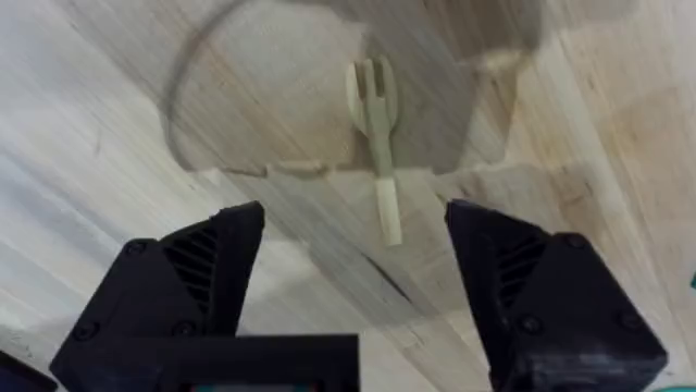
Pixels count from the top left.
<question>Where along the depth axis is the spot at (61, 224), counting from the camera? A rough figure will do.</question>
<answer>0.24 meters</answer>
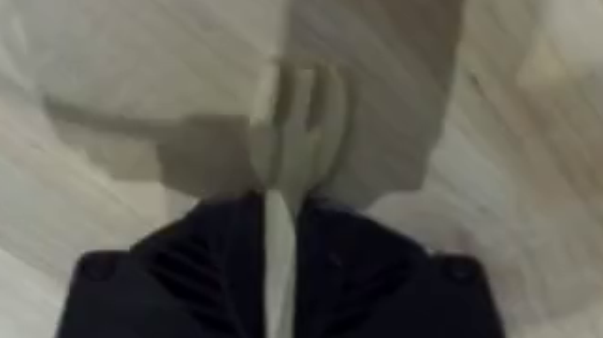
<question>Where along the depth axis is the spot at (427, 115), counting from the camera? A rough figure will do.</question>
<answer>0.18 meters</answer>
